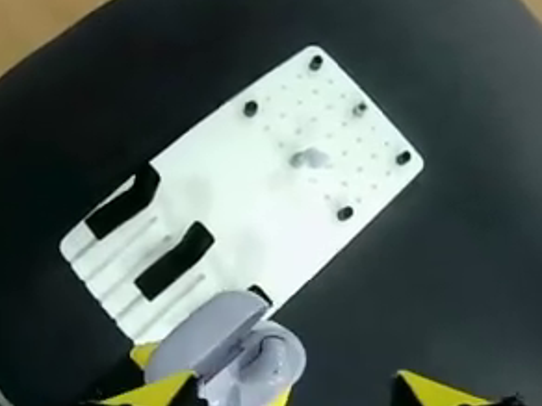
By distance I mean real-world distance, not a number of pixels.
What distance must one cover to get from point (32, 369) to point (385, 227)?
0.340m

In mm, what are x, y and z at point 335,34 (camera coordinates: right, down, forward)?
(62, -176, 376)

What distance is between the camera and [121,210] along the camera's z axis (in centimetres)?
28.7

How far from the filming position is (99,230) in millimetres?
279

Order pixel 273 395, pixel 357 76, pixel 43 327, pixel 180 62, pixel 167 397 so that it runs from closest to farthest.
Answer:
pixel 167 397 < pixel 273 395 < pixel 43 327 < pixel 180 62 < pixel 357 76

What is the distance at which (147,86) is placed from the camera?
33.7 cm

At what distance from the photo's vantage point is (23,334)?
277 millimetres

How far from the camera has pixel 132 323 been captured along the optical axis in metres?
0.288

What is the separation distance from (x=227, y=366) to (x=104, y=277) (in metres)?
0.206

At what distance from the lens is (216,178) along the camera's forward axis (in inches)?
12.70

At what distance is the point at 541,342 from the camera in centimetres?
34.5

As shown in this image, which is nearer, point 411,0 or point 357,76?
point 357,76

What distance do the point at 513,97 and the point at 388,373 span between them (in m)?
0.355

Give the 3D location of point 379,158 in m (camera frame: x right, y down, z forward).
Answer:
(0.098, -0.042, 0.349)

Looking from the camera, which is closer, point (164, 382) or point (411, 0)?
point (164, 382)

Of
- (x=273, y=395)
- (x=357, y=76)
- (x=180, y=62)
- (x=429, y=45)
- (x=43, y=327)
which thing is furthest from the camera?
(x=429, y=45)

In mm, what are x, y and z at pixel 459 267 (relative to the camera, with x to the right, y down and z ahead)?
(182, 61, 346)

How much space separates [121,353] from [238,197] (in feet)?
0.529

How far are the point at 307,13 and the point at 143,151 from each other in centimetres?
21.6

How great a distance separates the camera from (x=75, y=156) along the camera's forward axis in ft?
1.034

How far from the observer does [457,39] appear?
1.331 ft

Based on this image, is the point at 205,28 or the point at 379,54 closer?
the point at 205,28

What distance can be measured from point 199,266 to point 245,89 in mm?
162
